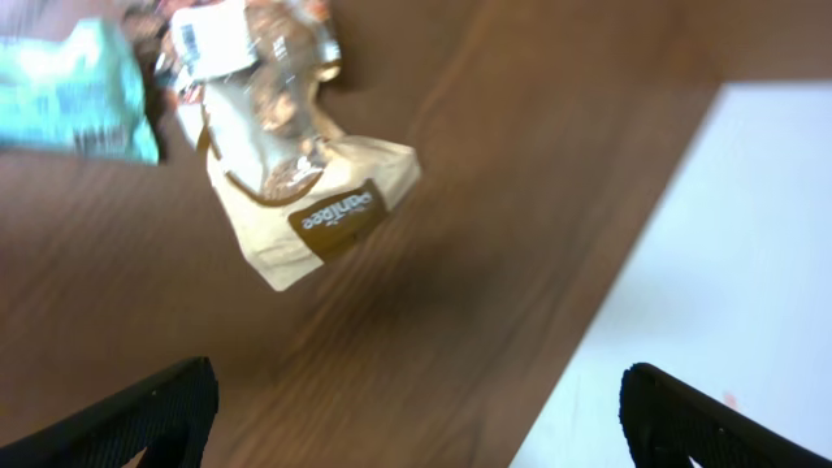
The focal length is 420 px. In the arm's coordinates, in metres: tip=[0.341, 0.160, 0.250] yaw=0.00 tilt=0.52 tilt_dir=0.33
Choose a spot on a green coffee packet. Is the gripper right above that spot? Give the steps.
Green coffee packet: pixel (70, 79)
Spot straight below the gripper: (252, 191)
Gap right in the picture ≈ -0.089 m
Gap up in the picture ≈ 0.072 m
Picture right, in the arm's axes = (cos(yaw), sin(yaw)) = (cos(0.00), sin(0.00)) = (1.000, 0.000)
Picture up, in the arm's axes = (-sin(yaw), cos(yaw)) = (0.000, 1.000)
Move = gap right * picture right + gap up * picture up = -0.089 * (1.000, 0.000) + 0.072 * (0.000, 1.000) = (-0.089, 0.072) m
Goal = tip + move = (0.341, 0.160) + (-0.089, 0.072) = (0.252, 0.232) m
Length of the move = sqrt((-0.089)^2 + 0.072^2) = 0.114 m
Lined up (within 0.02 m)? 0.114 >= 0.02, so no
